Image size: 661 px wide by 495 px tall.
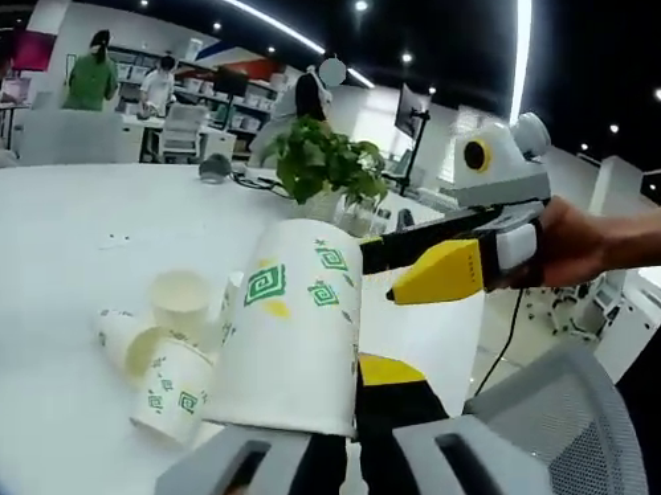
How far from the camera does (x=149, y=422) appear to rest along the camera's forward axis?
0.490ft

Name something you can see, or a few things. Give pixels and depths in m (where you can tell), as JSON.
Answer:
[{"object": "loose cups", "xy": [167, 350], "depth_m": 0.207}, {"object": "tabletop", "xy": [35, 264]}]

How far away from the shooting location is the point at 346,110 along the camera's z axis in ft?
18.475

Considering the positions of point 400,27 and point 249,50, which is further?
point 249,50

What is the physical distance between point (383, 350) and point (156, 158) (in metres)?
2.930

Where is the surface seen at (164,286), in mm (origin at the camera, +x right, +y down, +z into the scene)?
(-176, 45, 259)

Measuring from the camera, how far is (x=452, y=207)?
3558mm

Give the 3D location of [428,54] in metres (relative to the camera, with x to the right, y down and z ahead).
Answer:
(1.641, -3.247, 3.718)

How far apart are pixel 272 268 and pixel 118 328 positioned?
22.2 cm

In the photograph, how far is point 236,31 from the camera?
12.806 feet

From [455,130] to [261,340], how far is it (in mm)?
5812

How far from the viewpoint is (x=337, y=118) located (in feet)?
18.678

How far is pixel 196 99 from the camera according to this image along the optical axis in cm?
407.4

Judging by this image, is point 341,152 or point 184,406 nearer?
point 184,406

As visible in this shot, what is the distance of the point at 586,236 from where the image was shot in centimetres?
16.8

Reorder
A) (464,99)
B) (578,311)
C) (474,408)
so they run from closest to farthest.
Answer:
(474,408), (578,311), (464,99)

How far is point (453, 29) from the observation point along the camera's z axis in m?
2.705

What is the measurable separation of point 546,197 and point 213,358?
0.378 m
